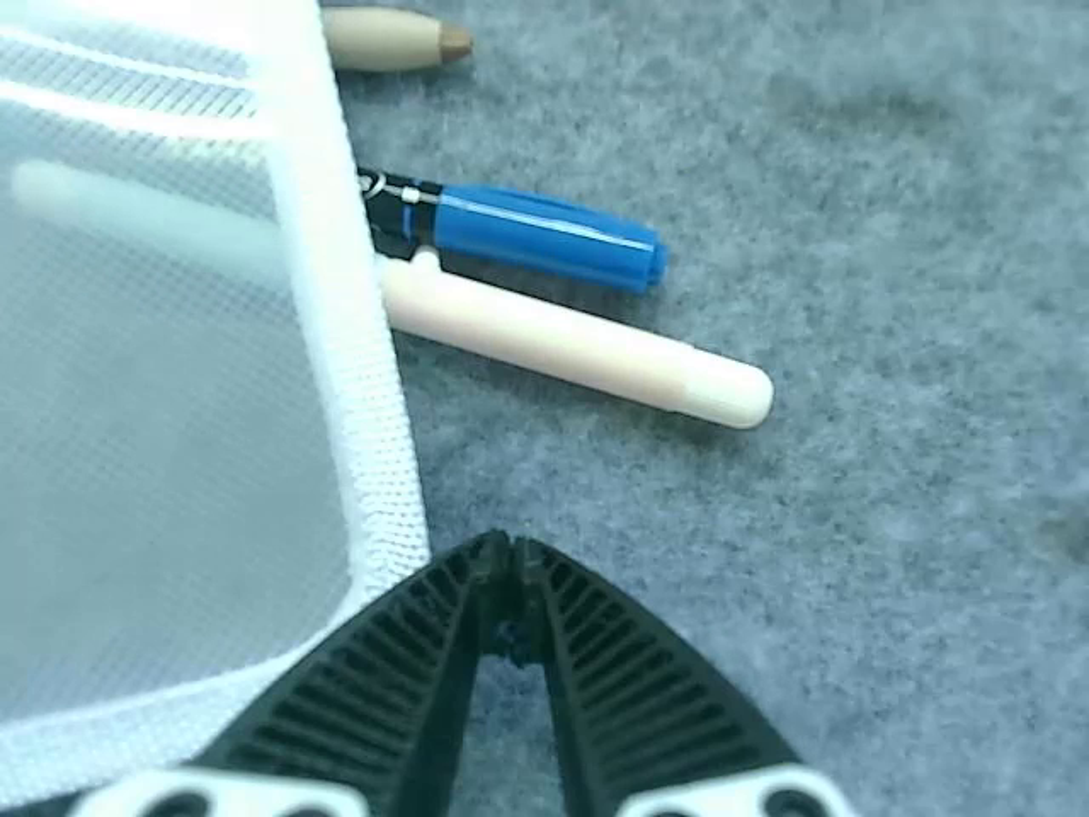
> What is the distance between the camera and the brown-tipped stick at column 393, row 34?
Maybe 0.141 m.
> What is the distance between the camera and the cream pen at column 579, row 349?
Maybe 0.131 m.
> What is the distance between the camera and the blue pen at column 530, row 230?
Maybe 0.132 m.
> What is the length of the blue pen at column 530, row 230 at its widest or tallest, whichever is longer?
That's around 0.053 m.
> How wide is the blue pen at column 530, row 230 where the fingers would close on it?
My estimate is 0.013 m.
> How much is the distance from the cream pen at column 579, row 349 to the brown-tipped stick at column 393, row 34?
roughly 0.068 m
